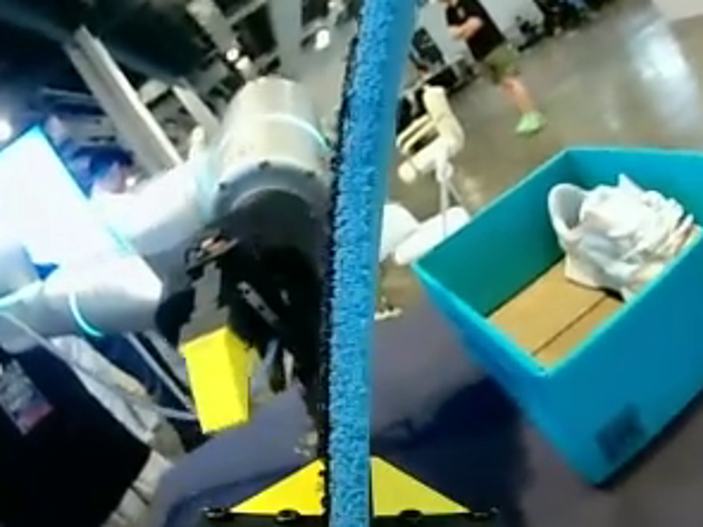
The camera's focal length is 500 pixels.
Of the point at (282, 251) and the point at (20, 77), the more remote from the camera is the point at (20, 77).
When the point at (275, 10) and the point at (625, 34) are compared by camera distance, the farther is the point at (275, 10).
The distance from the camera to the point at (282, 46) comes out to 6.97 m.
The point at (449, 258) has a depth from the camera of 0.68 m.
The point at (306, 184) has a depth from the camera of 0.35 m.
